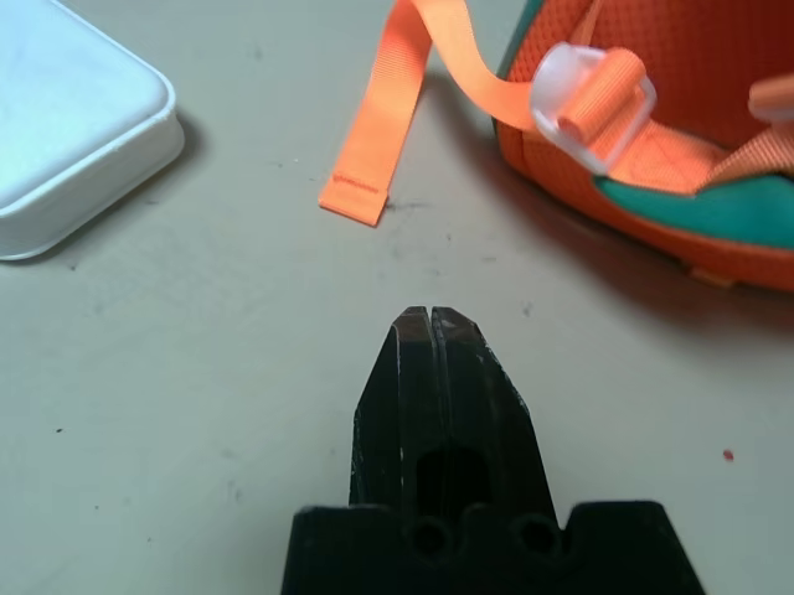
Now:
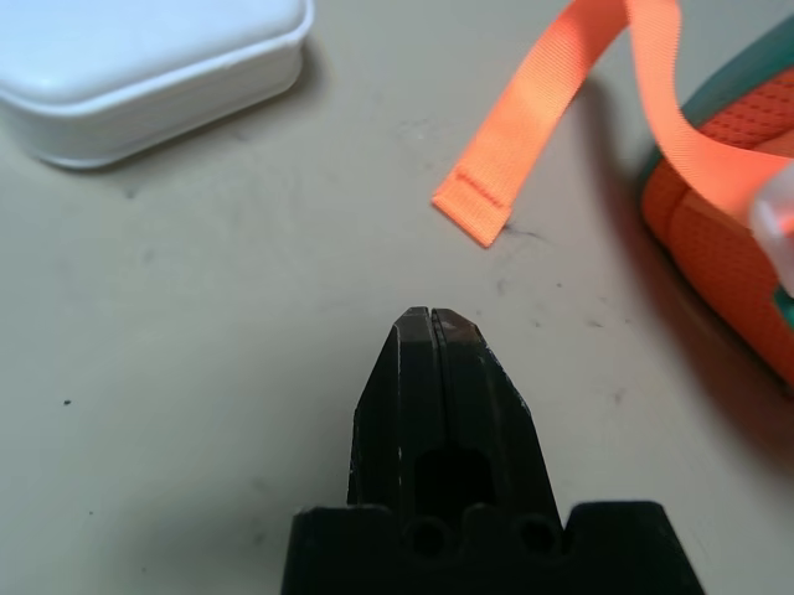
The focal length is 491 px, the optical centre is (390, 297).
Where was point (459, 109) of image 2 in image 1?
[326, 128]
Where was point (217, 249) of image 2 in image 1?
[151, 290]
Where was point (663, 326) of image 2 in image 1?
[551, 245]
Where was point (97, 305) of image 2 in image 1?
[64, 357]
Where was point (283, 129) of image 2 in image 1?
[183, 186]
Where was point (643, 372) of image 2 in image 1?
[543, 286]
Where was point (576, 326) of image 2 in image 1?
[472, 265]
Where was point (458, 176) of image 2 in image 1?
[335, 178]
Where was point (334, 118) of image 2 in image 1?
[222, 166]
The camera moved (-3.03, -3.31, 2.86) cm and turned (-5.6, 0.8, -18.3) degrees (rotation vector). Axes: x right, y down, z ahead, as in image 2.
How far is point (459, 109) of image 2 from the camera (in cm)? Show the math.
Same point in image 1: (326, 128)
Lens distortion: small
With the camera's turn undone = (326, 128) rotated by (5.6, -0.8, 18.3) degrees = (383, 59)
Disparity in x = 383 - 459 = -76 px
Pixels from centre = 383 - 390 = -7 px
Depth = (focal length · move right - pixels from centre · move ahead) / disparity = (491 · (-3.03) - (-7) · 2.86) / (-76) = (-1487.73 - (-20.02)) / (-76) = -1467.71 / (-76) = 19.3 cm
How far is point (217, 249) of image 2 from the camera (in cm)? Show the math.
Same point in image 1: (151, 290)
Lens distortion: small
With the camera's turn undone = (151, 290) rotated by (5.6, -0.8, 18.3) degrees = (162, 165)
Disparity in y = 165 - 249 = -84 px
Pixels from centre = 165 - 297 = -132 px
Depth = (focal length · move down - pixels from centre · move ahead) / disparity = (491 · (-3.31) - (-132) · 2.86) / (-84) = (-1625.21 - (-377.52)) / (-84) = -1247.69 / (-84) = 14.9 cm
